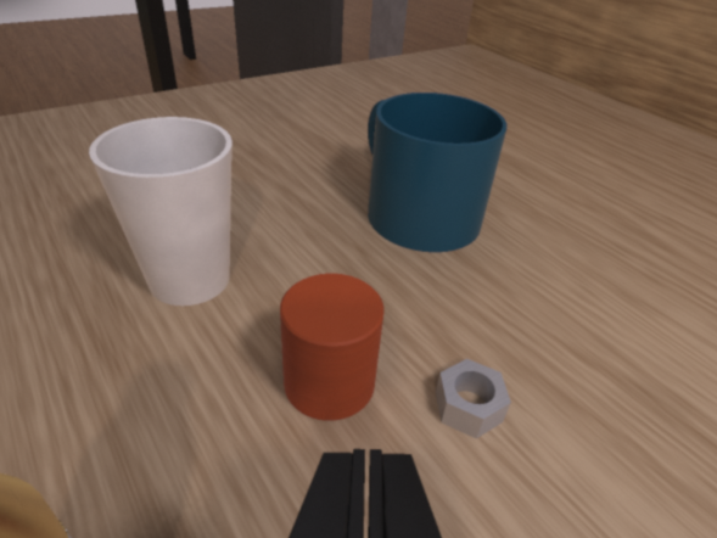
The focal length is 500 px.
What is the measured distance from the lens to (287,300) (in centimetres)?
23.5

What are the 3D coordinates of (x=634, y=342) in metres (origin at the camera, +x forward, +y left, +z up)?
(0.306, -0.170, -0.045)

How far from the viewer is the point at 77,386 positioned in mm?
260

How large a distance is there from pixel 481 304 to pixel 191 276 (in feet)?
0.59

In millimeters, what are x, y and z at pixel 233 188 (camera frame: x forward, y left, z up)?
(418, 103, 67)

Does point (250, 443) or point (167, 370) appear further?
point (167, 370)

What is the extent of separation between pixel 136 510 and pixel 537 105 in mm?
585

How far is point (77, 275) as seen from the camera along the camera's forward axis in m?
0.32

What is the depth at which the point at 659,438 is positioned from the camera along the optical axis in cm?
25.5

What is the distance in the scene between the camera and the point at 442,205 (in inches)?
13.37

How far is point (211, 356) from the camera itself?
280 mm

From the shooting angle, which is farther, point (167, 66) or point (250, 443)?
point (167, 66)

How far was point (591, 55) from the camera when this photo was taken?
64.5cm

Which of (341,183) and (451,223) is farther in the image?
(341,183)

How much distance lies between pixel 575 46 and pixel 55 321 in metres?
0.67

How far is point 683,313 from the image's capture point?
0.33 metres

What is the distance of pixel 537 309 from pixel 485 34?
59.6 cm
